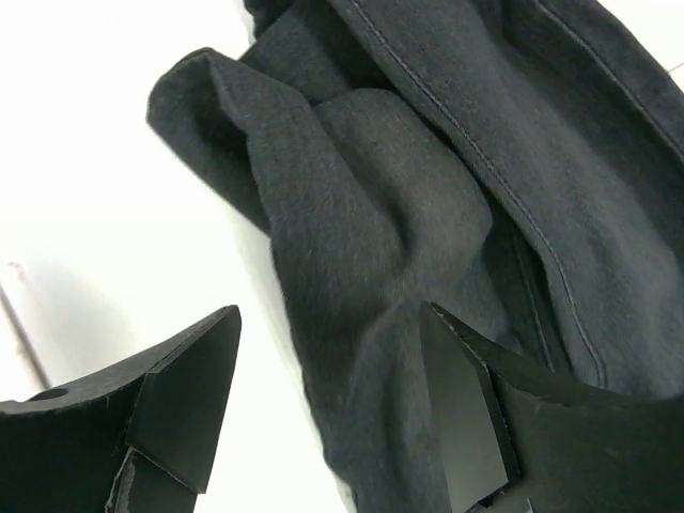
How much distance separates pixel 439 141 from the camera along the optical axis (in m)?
0.220

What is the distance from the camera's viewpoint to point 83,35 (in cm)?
23.9

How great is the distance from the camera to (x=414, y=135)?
216mm

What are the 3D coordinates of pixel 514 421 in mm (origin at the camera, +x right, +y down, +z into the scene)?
(28, 26, 68)

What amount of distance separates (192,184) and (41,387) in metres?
0.135

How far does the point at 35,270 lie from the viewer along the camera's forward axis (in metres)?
0.226

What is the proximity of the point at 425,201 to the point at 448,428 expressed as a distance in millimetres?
116

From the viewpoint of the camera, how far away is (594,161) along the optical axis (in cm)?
25.3

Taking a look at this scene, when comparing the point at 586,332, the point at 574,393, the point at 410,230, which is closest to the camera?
the point at 574,393

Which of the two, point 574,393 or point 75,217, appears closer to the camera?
point 574,393

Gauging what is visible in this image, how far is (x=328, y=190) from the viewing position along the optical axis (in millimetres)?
186

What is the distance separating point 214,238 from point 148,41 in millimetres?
122

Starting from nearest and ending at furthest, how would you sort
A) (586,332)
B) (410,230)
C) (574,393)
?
(574,393) → (410,230) → (586,332)

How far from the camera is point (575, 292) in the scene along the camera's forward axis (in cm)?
22.7

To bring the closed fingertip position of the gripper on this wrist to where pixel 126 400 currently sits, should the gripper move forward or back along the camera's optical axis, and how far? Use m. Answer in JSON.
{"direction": "back", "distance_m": 0.074}

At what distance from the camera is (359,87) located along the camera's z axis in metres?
0.233

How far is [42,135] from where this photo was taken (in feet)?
0.761

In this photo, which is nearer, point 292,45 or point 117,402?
point 117,402

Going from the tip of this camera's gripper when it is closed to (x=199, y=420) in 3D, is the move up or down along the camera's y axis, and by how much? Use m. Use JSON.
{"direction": "down", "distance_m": 0.022}

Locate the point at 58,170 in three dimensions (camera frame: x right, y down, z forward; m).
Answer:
(-0.159, -0.049, 0.232)

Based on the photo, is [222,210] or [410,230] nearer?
[410,230]

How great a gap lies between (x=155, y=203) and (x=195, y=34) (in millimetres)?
103

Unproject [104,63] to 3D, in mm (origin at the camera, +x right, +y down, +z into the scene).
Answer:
(-137, -112, 239)

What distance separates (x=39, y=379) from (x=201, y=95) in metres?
0.172

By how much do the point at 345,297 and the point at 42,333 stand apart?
0.169 m

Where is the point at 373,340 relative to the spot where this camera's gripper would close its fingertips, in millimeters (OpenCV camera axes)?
(18, 17, 38)

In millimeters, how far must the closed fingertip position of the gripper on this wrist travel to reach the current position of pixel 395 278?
50
